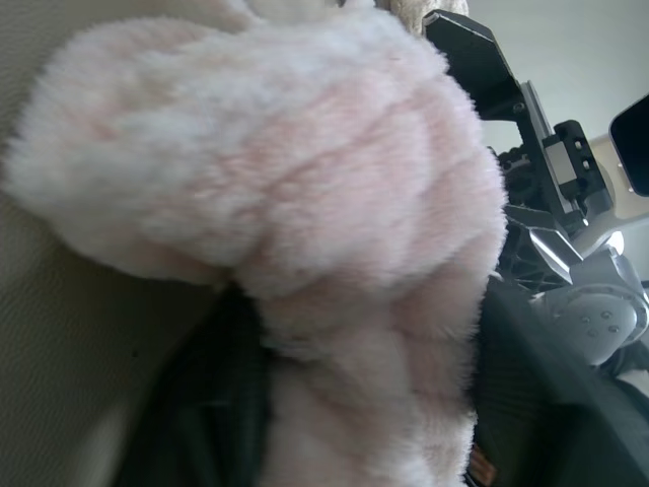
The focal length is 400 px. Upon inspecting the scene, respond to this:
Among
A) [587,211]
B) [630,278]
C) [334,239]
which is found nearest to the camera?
[334,239]

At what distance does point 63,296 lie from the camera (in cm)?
7.0

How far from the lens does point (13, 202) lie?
60 mm

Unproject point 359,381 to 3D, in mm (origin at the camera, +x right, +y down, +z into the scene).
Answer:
(6, 24, 71)

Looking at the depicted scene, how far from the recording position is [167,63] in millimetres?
62

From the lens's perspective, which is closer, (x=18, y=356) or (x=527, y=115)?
(x=18, y=356)

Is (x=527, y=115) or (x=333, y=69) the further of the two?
(x=527, y=115)

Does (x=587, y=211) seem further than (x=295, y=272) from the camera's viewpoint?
Yes

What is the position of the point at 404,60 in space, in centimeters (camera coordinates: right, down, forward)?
(1.4, -3.2, 6.9)

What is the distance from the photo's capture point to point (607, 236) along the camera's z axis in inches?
7.12

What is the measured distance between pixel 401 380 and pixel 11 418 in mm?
69

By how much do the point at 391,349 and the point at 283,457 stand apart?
2.8 cm

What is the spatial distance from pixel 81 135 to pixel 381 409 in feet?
0.222

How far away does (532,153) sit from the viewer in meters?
0.168

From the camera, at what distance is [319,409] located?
73 mm

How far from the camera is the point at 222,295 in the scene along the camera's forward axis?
0.246 feet

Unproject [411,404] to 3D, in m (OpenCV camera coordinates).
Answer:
(0.016, 0.029, 0.074)

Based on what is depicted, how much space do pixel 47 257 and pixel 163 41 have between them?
41 millimetres

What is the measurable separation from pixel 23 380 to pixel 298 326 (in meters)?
0.050

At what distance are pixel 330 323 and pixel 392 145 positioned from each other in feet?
0.104

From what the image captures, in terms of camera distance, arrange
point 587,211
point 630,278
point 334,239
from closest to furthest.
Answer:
1. point 334,239
2. point 587,211
3. point 630,278

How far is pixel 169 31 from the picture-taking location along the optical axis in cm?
6.5

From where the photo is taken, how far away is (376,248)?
2.54 inches
